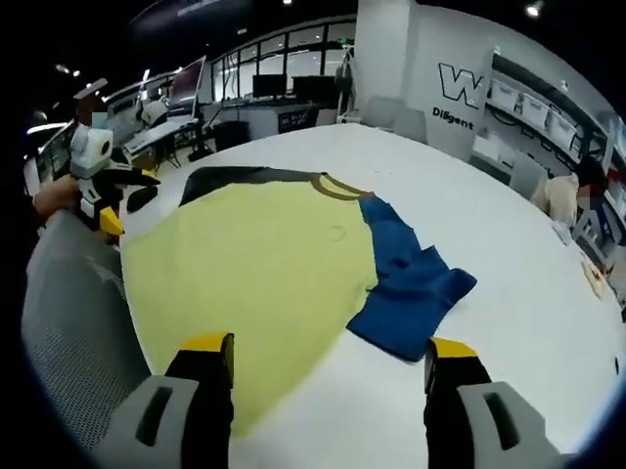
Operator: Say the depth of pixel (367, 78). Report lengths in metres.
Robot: 1.803 metres
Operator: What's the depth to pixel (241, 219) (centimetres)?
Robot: 31.8 centimetres
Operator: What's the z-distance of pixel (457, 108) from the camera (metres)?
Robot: 1.645 metres
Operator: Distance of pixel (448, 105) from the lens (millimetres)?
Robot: 1687 millimetres
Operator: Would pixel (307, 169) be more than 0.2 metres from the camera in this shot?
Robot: Yes
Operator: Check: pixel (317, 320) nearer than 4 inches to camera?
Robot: No
